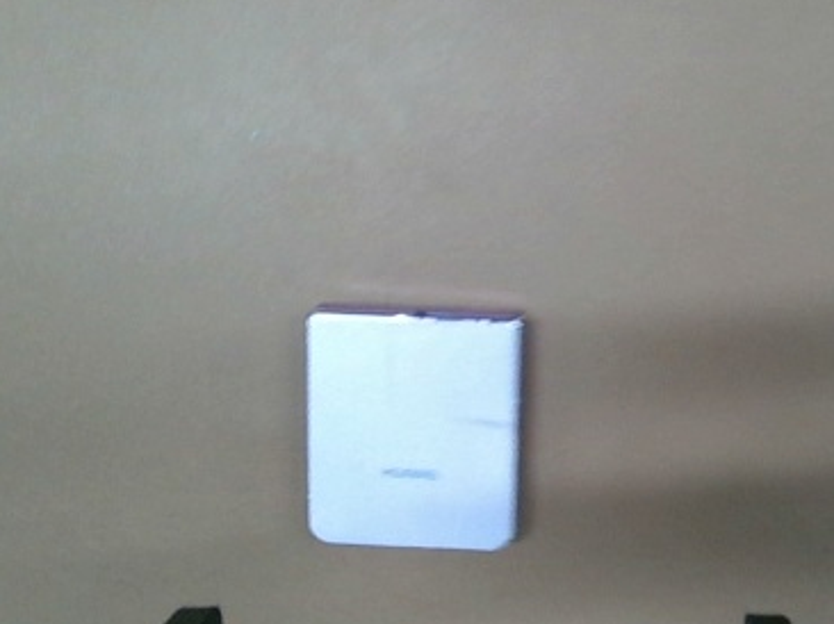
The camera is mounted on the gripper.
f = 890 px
<question>Tell me how wide the phone is. Answer in a sentence.</question>
<answer>From the image, the width of the phone is estimated at 7.9 cm.</answer>
<question>Estimate the distance from the camera to the phone. Answer in a sentence.</question>
<answer>The distance from the camera to the phone is 31.9 cm.</answer>
